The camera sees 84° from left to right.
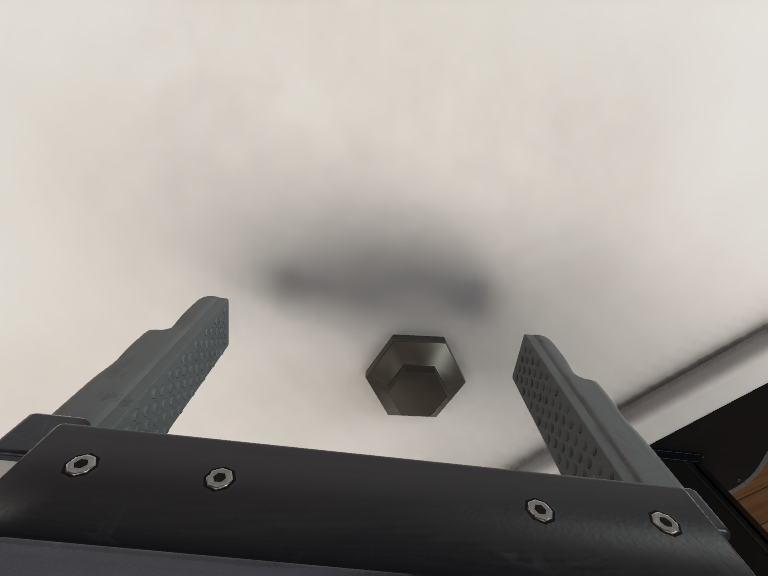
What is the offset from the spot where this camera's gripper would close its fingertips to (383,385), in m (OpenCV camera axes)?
(0.003, 0.027, 0.041)

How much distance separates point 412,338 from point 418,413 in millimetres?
36

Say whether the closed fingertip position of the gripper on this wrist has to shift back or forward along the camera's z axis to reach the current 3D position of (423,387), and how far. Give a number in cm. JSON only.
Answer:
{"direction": "forward", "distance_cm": 3.5}

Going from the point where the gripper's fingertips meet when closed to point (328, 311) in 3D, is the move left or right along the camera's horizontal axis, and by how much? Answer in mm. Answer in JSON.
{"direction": "left", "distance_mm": 23}

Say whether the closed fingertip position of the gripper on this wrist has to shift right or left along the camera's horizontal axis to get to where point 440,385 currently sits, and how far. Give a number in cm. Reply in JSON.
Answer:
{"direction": "right", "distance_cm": 2.9}

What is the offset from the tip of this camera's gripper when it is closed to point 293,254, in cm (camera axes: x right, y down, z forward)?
(-3.8, -3.5, 3.0)

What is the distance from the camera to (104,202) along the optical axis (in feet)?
0.600

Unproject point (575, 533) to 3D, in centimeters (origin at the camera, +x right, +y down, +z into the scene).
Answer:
(2.9, 3.7, 6.4)

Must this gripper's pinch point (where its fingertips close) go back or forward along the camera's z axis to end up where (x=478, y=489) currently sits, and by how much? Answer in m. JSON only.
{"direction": "back", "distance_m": 0.093}

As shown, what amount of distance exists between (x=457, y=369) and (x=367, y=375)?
1.74 inches

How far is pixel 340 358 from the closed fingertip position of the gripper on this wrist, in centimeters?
5.5

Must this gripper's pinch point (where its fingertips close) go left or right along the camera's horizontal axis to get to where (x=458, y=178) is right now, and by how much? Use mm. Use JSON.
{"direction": "right", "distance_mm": 35}

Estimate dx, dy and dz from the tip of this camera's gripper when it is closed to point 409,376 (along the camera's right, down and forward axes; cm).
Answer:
(1.5, 2.1, 3.2)

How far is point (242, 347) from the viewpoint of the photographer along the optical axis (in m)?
0.209

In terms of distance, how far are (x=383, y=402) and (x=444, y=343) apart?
0.044 m

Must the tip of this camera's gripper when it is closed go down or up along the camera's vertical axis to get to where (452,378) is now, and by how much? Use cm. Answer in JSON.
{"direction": "down", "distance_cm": 2.4}

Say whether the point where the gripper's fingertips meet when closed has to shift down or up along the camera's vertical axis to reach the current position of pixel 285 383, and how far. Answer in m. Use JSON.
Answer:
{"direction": "down", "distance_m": 0.029}

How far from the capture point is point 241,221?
187 millimetres

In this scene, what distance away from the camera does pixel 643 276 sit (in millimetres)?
198

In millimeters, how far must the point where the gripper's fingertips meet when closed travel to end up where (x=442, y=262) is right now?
54
